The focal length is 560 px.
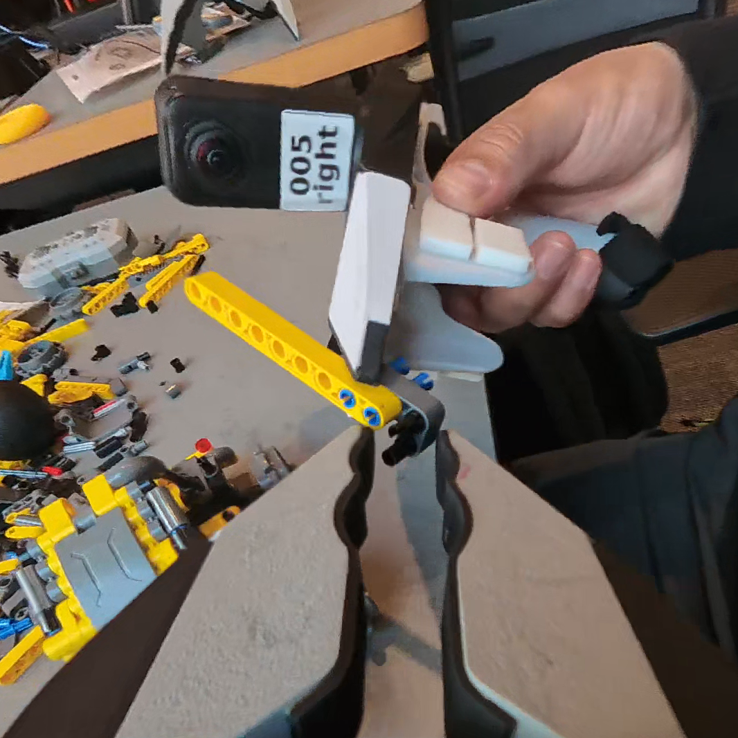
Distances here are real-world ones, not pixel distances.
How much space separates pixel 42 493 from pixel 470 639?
1.129 feet

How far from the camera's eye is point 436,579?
0.748 feet

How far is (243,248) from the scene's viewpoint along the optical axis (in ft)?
1.78

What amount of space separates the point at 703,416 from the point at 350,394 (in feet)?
3.68

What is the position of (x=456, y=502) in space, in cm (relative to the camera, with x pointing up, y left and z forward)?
(-2.7, -1.7, 10.2)

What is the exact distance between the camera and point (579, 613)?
73 millimetres

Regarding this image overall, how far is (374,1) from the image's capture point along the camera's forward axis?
0.69m

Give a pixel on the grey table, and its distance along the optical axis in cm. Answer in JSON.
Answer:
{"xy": [246, 268], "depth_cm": 51.2}

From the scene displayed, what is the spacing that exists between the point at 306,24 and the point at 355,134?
0.52 m

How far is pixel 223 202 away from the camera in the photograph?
0.27 m

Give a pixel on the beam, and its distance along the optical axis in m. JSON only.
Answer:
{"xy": [282, 347], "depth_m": 0.150}

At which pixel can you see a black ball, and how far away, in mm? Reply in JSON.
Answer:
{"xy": [5, 419], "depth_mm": 360}

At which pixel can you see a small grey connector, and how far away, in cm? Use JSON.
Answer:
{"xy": [422, 412], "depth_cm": 13.9}

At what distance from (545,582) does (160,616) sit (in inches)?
2.27

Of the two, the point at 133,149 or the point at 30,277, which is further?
the point at 133,149

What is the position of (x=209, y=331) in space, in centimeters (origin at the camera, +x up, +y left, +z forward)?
(2.0, 12.0, 45.1)

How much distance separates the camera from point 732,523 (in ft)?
0.91

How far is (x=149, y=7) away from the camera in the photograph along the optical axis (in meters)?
0.87

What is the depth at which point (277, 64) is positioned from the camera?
0.66m
